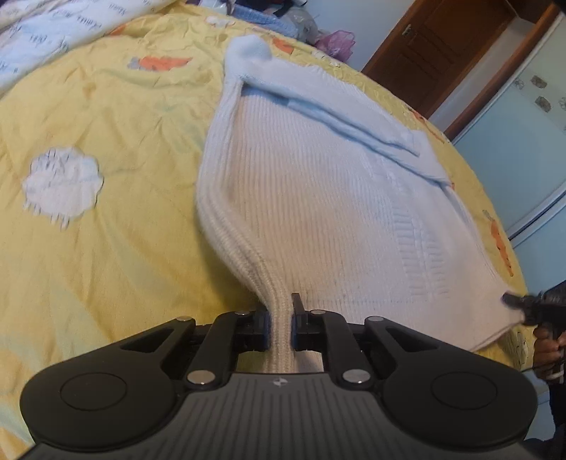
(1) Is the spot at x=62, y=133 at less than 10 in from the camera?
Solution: yes
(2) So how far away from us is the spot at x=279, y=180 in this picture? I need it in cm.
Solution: ~22.4 cm
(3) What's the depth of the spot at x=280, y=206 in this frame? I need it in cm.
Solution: ~20.8 cm
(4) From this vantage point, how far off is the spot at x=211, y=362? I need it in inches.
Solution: ~2.6 in
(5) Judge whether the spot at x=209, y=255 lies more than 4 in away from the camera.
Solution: yes
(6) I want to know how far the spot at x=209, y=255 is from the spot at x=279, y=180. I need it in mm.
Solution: ~95 mm
